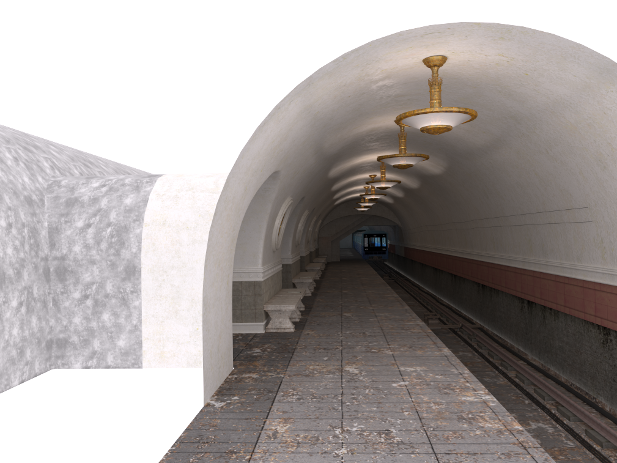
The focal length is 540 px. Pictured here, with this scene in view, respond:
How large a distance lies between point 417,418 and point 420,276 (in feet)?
79.2

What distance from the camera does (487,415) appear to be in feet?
17.5

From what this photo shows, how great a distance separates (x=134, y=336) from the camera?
24.7 ft

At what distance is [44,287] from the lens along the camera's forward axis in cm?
745

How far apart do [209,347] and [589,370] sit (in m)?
6.79

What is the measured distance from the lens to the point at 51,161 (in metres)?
9.09

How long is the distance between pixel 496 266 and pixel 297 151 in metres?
7.82

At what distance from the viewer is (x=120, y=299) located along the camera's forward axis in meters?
7.56

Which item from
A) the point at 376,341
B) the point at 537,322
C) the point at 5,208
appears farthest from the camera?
the point at 537,322

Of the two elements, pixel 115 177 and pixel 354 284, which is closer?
pixel 115 177

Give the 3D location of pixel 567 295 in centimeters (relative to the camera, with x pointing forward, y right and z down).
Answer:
(988, 472, 117)

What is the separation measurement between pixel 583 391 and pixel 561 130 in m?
4.63

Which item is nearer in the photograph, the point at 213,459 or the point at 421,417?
the point at 213,459

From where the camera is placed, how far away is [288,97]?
5913mm

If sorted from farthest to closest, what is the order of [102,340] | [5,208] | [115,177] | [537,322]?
[537,322], [115,177], [102,340], [5,208]

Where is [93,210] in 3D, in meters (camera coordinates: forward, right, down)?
(7.82, -3.09, -0.30)

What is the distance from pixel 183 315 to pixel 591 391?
273 inches

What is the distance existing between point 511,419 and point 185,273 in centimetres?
449

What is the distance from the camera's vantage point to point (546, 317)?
1114 cm

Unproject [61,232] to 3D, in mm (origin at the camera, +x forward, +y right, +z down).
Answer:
(7694, -3502, 17)

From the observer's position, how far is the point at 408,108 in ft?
31.3

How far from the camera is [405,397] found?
19.7 feet

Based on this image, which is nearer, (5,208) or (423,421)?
(423,421)
